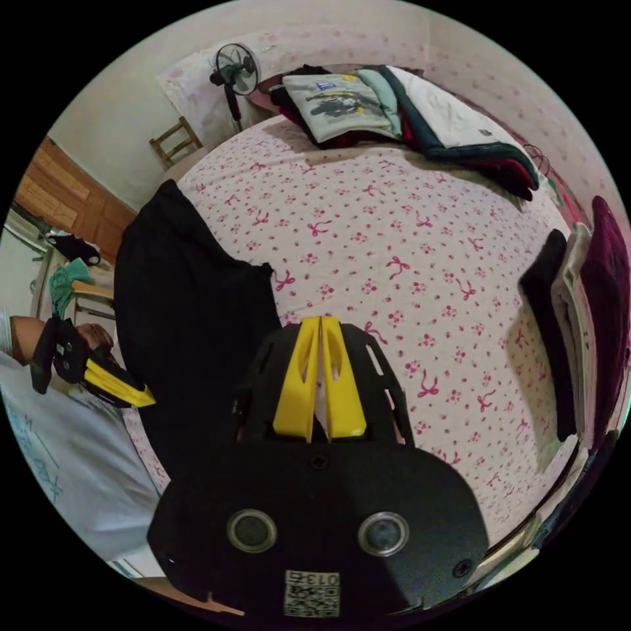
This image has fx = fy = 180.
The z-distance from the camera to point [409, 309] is 8 in.
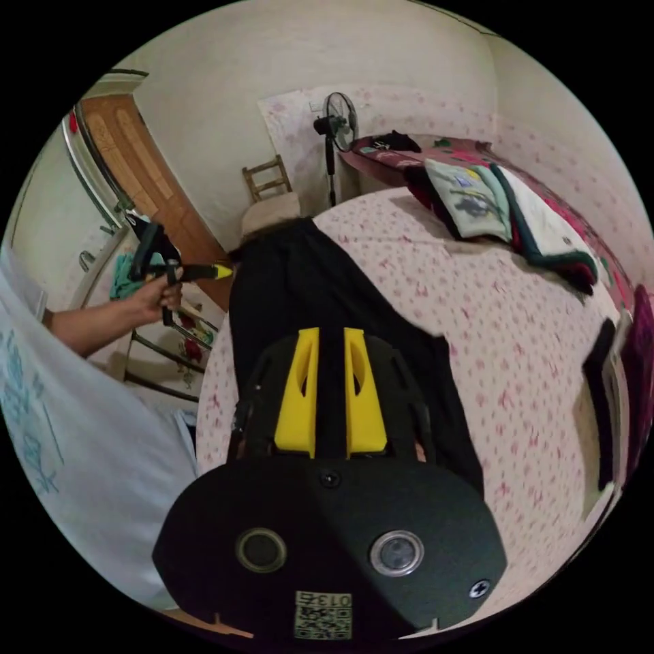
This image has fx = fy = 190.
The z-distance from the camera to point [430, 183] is 13 in.
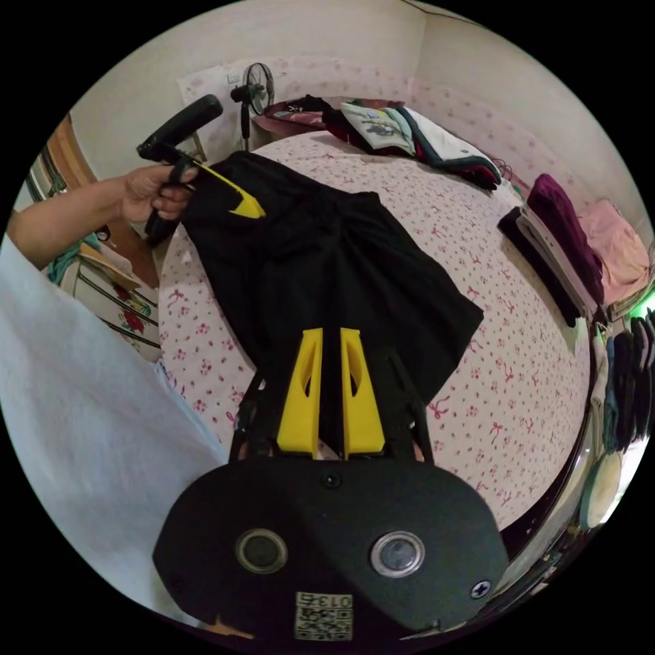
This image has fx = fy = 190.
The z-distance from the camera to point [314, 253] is 10 in.
